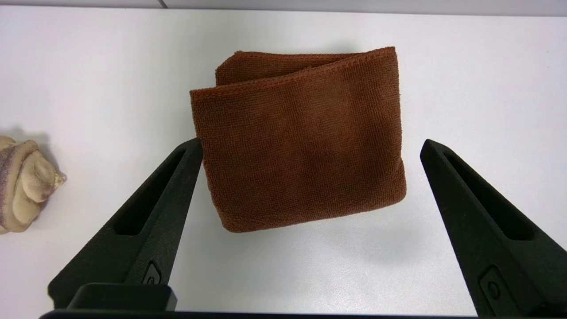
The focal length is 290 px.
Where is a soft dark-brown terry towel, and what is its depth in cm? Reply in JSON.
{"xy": [298, 123], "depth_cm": 16.2}
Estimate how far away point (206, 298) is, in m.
0.207
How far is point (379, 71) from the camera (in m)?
0.157
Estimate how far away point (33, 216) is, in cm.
19.5
